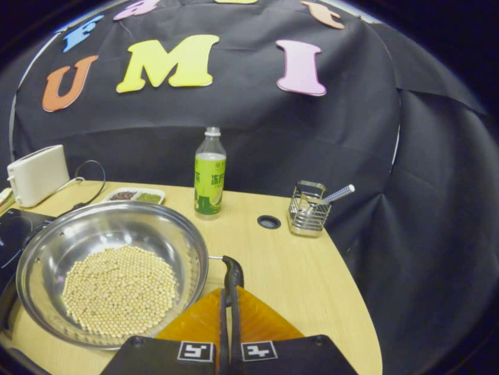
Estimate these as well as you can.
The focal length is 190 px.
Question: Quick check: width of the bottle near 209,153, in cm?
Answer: 5.8 centimetres

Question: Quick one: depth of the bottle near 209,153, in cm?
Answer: 34.9 centimetres

